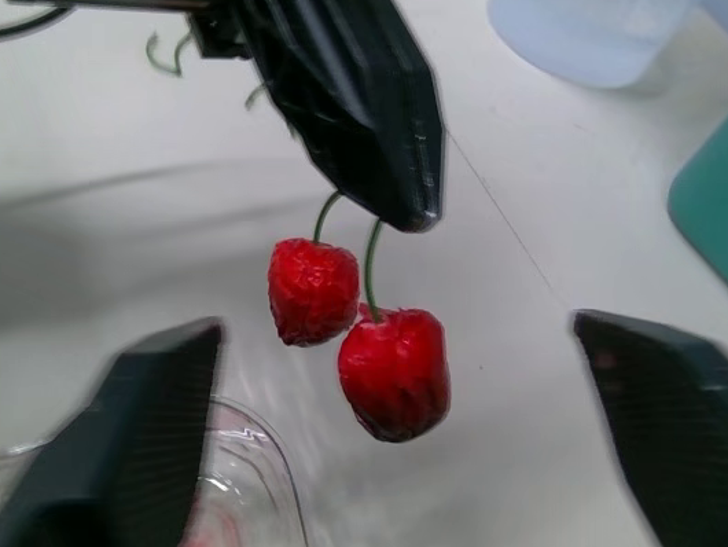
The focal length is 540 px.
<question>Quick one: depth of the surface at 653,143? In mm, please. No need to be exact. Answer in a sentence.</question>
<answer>The range from the camera to the surface at 653,143 is 440 mm.</answer>
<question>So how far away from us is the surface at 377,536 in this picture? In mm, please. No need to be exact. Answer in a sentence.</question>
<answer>The z-distance from the camera to the surface at 377,536 is 240 mm.</answer>
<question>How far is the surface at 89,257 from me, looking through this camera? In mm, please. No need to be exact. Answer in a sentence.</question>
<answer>The estimated depth of the surface at 89,257 from the camera is 291 mm.</answer>
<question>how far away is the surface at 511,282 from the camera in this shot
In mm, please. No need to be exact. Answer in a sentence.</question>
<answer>The depth of the surface at 511,282 is 332 mm.</answer>
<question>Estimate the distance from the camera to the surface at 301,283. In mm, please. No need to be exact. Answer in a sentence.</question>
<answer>The estimated depth of the surface at 301,283 from the camera is 120 mm.</answer>
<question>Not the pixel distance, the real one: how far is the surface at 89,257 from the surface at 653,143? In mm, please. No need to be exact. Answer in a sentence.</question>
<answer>Taking depth into account, the surface at 89,257 and the surface at 653,143 are 423 mm apart.</answer>
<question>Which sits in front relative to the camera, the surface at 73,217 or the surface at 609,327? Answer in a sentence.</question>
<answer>Between the surface at 73,217 and the surface at 609,327, the one closer to the camera is the surface at 609,327.</answer>
